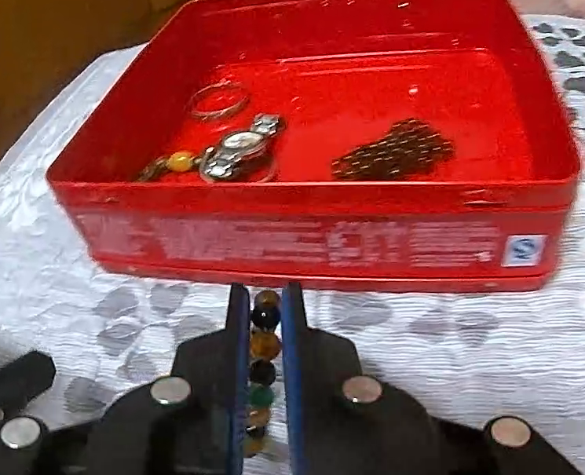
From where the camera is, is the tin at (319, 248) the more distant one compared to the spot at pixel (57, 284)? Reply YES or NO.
NO
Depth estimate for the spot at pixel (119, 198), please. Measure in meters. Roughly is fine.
Somewhere near 0.20 meters.
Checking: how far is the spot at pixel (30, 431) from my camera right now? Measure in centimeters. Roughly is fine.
Looks like 7 centimeters.
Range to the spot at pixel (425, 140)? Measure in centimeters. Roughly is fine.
Approximately 26 centimeters.
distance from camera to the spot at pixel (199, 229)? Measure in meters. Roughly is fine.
0.21 meters.
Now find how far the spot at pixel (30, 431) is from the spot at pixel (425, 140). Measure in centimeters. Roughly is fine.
Around 24 centimeters, point to point.
